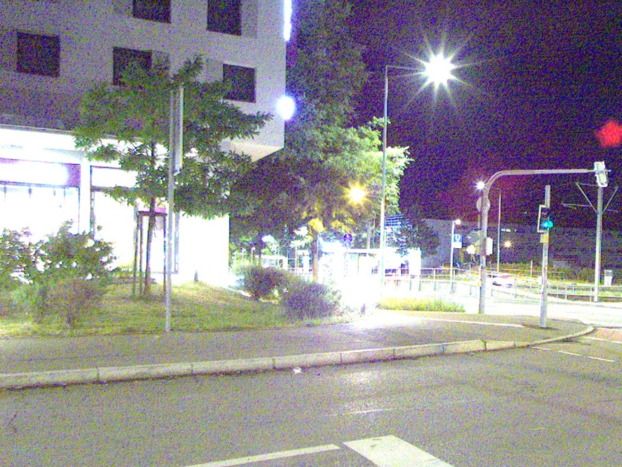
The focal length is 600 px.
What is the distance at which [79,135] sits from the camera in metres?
14.6

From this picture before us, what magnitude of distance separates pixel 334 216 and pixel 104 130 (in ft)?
50.6

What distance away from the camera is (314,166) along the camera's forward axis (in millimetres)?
32035

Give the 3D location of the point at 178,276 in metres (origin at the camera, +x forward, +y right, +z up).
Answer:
(17.65, -3.83, -1.21)

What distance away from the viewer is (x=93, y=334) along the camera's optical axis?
8743 millimetres

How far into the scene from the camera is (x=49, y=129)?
56.7 ft

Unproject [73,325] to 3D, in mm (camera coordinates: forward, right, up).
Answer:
(9340, -3615, -1362)

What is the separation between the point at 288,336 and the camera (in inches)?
371

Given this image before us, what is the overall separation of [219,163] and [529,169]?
12.9 metres

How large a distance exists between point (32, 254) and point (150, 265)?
16.9ft

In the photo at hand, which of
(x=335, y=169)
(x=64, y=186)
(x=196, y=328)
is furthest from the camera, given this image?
(x=335, y=169)

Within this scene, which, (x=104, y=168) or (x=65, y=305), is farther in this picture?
(x=104, y=168)

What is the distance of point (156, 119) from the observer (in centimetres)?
1554

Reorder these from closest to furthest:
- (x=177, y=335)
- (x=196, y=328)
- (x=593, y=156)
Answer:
(x=177, y=335) → (x=196, y=328) → (x=593, y=156)

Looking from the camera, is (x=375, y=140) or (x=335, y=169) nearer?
(x=335, y=169)

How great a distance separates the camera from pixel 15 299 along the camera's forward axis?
31.8ft

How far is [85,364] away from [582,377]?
6099 millimetres

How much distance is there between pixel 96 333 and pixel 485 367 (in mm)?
5646

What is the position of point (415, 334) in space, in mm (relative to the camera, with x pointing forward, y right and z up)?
(10178, 1811, -1679)

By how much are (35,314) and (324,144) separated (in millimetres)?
24692

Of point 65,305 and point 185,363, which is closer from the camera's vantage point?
point 185,363

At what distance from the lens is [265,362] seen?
796 centimetres

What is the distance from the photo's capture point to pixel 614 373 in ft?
25.4
